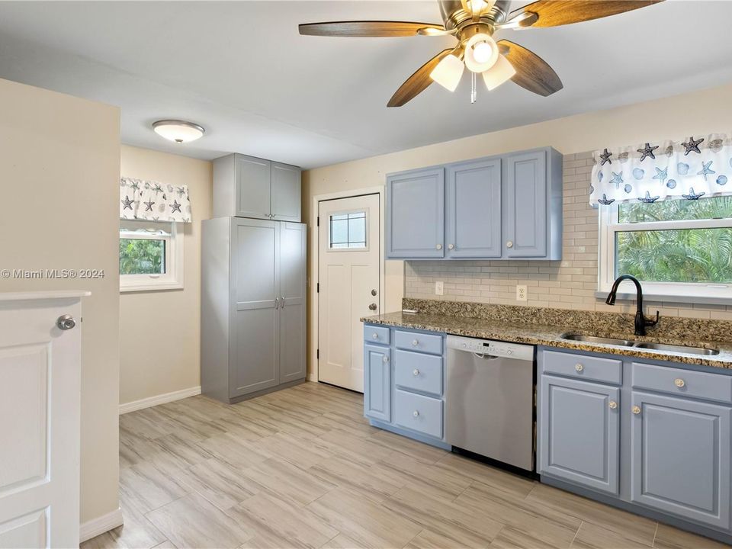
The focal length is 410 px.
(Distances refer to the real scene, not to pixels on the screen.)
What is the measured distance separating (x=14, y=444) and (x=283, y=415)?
222 centimetres

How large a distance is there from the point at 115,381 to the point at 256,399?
6.66 feet

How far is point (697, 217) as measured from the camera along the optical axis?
2.58 meters

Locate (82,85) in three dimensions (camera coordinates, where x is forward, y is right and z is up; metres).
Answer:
(2.33, -1.66, 1.11)

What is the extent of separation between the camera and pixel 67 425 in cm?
162

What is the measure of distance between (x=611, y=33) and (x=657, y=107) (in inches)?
40.5

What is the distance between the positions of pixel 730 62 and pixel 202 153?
3.80m

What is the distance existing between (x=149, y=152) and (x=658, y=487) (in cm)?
437

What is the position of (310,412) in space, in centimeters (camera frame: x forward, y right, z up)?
(360, -49, -123)

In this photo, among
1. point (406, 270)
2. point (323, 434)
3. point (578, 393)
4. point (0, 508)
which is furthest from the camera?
point (406, 270)

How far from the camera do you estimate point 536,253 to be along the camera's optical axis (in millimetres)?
2809

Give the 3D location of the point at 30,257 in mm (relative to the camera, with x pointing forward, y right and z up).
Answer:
(1763, -1493, 76)

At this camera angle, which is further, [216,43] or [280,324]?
[280,324]

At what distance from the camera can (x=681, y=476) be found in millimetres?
2072

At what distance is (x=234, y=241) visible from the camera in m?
3.77

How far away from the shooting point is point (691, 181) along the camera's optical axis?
247 centimetres

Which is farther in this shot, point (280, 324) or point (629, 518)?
point (280, 324)

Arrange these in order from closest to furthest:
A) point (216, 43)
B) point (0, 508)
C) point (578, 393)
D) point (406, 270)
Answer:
point (0, 508) < point (216, 43) < point (578, 393) < point (406, 270)

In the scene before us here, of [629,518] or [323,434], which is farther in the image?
[323,434]

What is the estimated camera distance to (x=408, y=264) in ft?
12.3

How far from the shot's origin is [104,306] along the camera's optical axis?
1.99 metres

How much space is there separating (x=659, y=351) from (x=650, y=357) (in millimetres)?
64

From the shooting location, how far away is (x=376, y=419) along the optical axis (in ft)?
10.7
